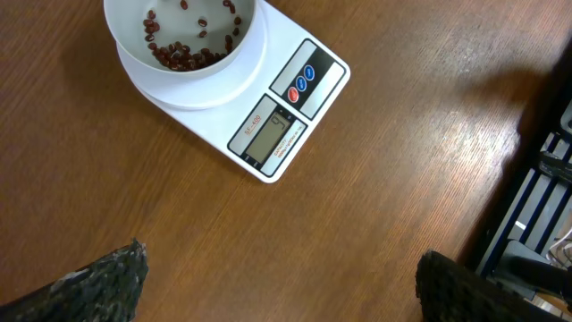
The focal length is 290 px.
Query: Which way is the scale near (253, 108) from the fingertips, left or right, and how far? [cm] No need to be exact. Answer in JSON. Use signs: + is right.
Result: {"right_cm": -3}
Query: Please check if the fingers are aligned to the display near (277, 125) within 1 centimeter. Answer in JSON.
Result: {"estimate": false}
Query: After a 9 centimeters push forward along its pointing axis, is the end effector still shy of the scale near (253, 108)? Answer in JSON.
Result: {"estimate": true}
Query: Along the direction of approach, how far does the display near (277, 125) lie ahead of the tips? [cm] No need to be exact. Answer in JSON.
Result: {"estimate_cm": 21}
